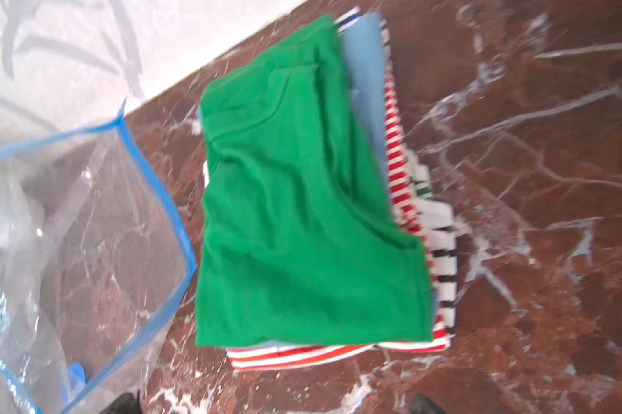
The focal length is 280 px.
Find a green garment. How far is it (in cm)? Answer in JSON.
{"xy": [313, 271], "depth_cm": 21.7}
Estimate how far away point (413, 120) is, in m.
0.269
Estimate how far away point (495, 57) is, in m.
0.250
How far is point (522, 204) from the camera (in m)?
0.219
